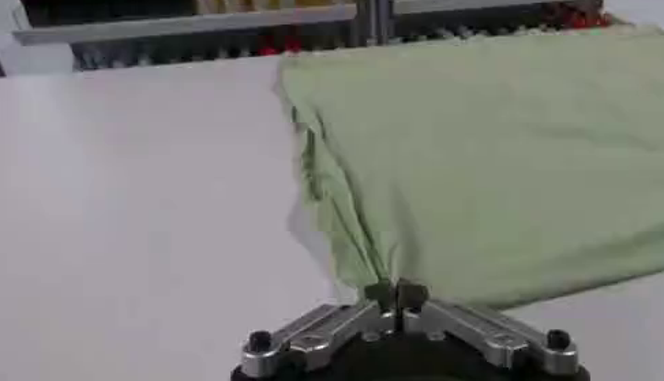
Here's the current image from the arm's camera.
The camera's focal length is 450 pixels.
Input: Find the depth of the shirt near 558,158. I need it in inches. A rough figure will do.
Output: 13 inches
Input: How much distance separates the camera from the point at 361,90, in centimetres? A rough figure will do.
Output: 48 centimetres
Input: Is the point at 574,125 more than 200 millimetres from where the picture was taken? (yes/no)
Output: yes
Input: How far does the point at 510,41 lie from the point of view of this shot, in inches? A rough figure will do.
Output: 23 inches
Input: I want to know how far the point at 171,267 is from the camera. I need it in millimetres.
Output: 270 millimetres
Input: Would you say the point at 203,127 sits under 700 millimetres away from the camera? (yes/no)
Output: yes
